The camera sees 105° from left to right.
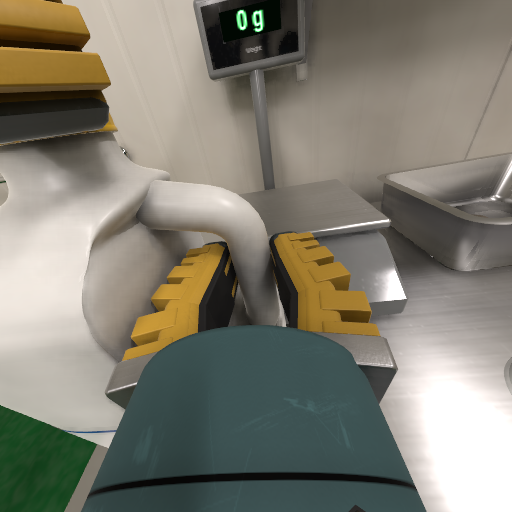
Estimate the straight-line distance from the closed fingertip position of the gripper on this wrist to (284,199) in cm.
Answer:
31.4

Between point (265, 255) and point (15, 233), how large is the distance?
0.314 ft

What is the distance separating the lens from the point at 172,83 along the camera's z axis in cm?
44.0

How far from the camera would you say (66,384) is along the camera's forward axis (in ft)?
0.258

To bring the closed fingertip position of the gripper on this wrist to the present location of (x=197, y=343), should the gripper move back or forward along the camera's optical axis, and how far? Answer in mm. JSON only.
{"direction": "back", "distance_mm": 74}

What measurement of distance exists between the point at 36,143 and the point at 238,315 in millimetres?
128

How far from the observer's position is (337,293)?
7.0 centimetres

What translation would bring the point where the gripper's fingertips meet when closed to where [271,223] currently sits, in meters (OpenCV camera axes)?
(0.027, -0.061, 0.203)

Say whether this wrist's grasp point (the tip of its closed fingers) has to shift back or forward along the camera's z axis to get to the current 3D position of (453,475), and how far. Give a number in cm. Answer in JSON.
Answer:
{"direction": "forward", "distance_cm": 3.4}

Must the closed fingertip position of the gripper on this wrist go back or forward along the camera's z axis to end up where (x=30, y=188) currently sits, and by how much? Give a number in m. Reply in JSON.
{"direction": "back", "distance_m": 0.049}

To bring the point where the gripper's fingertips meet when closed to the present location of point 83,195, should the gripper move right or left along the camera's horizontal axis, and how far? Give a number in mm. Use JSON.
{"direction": "left", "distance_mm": 60}

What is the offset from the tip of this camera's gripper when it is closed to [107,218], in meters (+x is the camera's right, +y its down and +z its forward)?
(-0.049, -0.021, -0.051)

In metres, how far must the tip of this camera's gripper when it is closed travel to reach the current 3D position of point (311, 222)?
0.212

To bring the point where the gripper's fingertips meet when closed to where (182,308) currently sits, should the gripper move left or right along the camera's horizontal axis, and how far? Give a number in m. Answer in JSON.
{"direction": "left", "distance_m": 0.027}

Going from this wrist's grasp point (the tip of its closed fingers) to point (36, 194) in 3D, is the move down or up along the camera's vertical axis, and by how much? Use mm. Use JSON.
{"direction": "up", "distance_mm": 29}

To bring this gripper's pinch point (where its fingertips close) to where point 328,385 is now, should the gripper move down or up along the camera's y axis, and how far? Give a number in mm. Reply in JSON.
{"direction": "down", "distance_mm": 17}

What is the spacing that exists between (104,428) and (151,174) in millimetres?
146

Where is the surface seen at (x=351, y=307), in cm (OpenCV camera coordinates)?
(3.2, 1.7, 6.5)

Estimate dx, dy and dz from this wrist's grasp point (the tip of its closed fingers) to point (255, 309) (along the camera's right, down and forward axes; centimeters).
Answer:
(0.1, 2.7, 0.9)

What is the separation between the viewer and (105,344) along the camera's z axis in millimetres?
65
